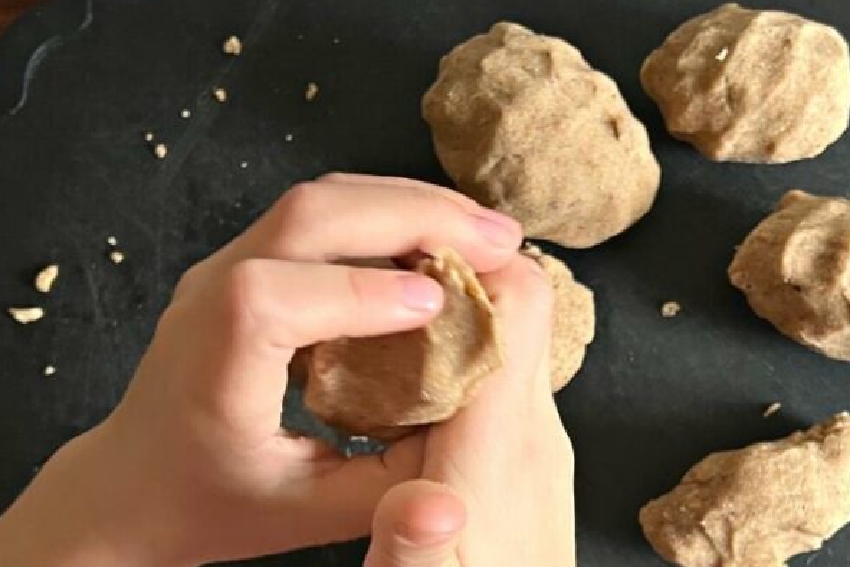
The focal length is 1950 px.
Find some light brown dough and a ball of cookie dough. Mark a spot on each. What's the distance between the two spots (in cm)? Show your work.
Light brown dough: at (762, 501), depth ~ 60.9 cm
Ball of cookie dough: at (542, 137), depth ~ 61.8 cm
Gap across the image ~ 13.4 cm
Depth gap = 61.8 - 60.9 = 0.9 cm
Straight-line distance = sqrt(gap across the image**2 + depth gap**2) = sqrt(13.4**2 + 0.9**2) = 13.4 cm
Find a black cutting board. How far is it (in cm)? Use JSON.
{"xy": [616, 399], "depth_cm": 64.2}
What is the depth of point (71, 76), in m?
0.671
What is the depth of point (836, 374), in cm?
64.2
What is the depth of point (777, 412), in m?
0.641
